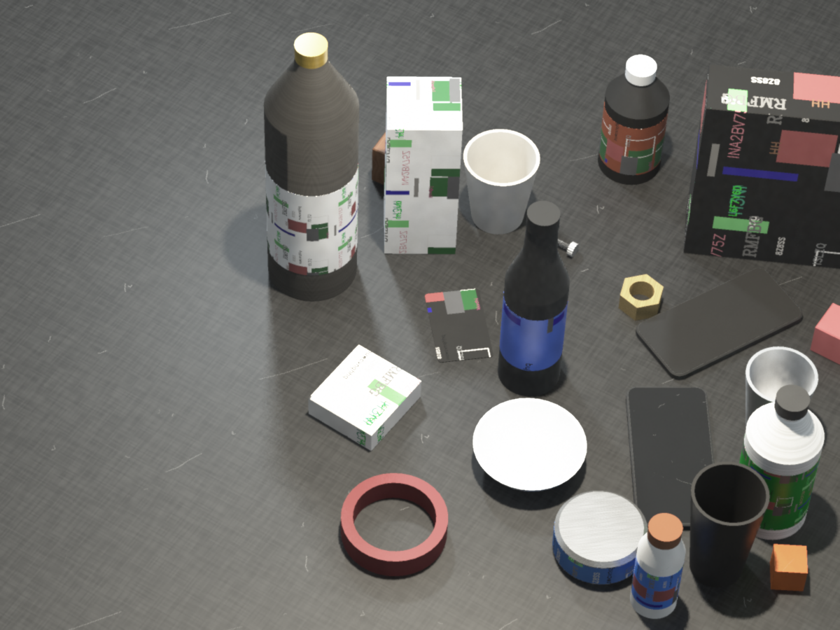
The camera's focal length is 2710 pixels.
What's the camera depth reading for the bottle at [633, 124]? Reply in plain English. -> From the viewpoint of this photo, the bottle at [633, 124] is 2.69 m away.
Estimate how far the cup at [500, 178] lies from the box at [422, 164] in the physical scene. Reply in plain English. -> The segment joining the box at [422, 164] and the cup at [500, 178] has a length of 0.16 m.
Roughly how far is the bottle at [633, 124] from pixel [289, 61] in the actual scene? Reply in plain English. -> The segment joining the bottle at [633, 124] and pixel [289, 61] has a length of 0.40 m.
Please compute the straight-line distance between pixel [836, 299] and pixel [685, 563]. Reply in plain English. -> The actual distance between pixel [836, 299] and pixel [685, 563] is close to 0.36 m.
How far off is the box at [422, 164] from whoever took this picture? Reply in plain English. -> Judging by eye, the box at [422, 164] is 2.59 m from the camera.
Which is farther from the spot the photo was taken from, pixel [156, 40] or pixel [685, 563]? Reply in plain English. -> As for pixel [156, 40] and pixel [685, 563], the farther away is pixel [156, 40].
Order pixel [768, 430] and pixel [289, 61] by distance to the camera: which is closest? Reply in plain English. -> Of pixel [768, 430] and pixel [289, 61], the camera is closer to pixel [768, 430].
